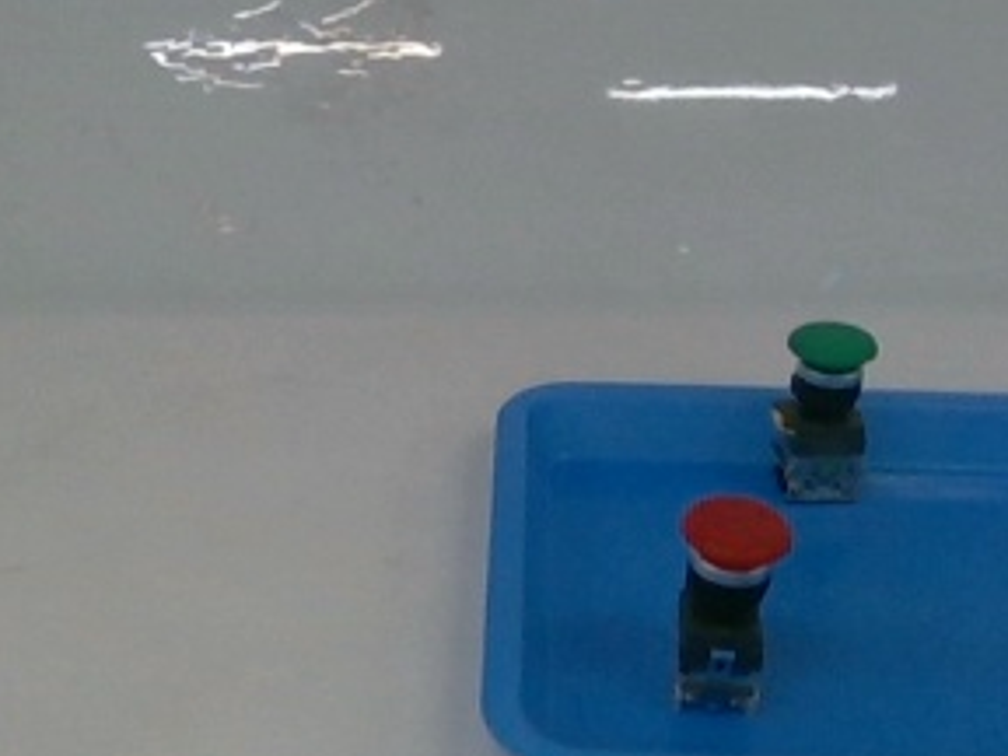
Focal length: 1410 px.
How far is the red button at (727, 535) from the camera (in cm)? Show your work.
Real size ≈ 3.6 cm
Endpoints: (684, 535), (789, 535)
Size in the image = 789 - 684 = 105 px
Depth = focal length · real size / size in the image = 1410 · 3.6 / 105 = 48.3 cm
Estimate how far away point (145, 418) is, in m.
0.708
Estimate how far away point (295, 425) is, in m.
0.699
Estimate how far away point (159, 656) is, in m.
0.546
